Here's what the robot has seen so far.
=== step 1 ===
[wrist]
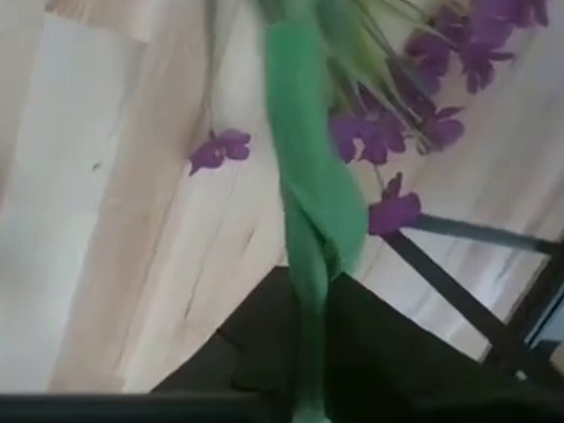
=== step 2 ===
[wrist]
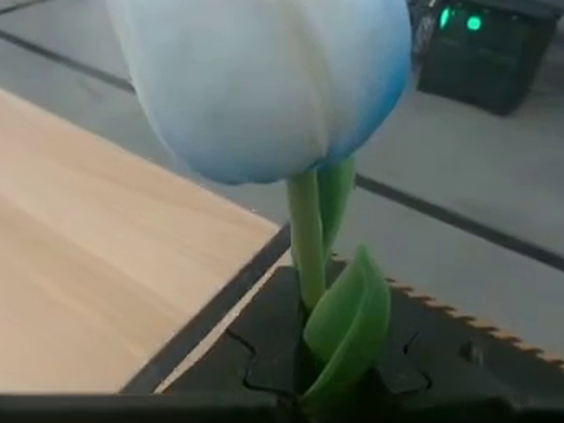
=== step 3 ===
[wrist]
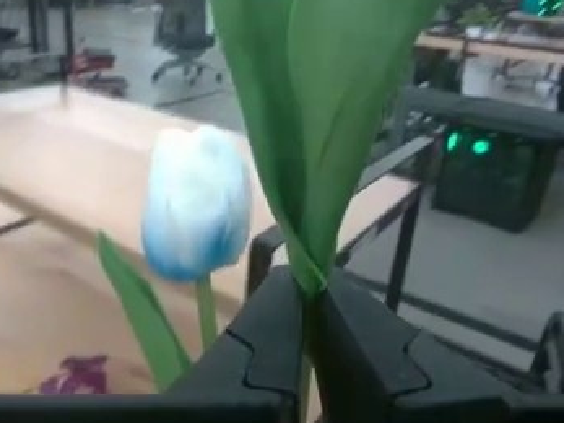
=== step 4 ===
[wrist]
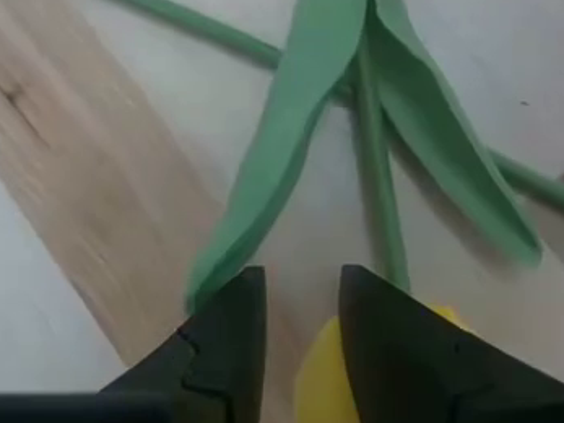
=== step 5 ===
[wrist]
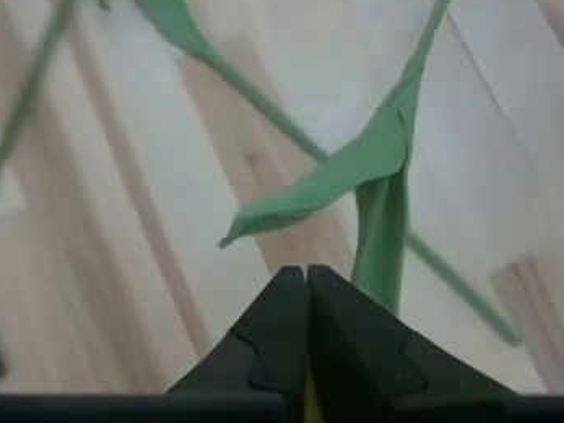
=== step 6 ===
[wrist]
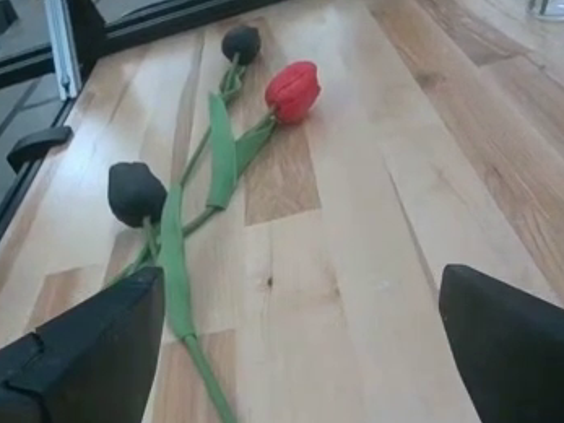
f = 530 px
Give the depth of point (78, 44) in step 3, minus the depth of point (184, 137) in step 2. 468.5 centimeters.
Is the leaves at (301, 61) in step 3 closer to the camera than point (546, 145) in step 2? Yes.
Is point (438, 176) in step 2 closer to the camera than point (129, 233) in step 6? No.
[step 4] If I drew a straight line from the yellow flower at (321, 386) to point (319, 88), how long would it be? Approximately 6.0 centimeters.
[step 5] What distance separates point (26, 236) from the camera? Approximately 22.9 centimeters.
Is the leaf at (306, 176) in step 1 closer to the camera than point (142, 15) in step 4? Yes.
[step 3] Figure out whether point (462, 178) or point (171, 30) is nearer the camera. Point (462, 178).
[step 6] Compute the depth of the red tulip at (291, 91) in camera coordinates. Approximately 37.4 centimeters.
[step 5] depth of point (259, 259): Approximately 23.7 centimeters.
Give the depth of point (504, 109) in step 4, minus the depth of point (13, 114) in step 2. -29.1 centimeters.
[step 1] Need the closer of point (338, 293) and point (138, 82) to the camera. Point (338, 293).
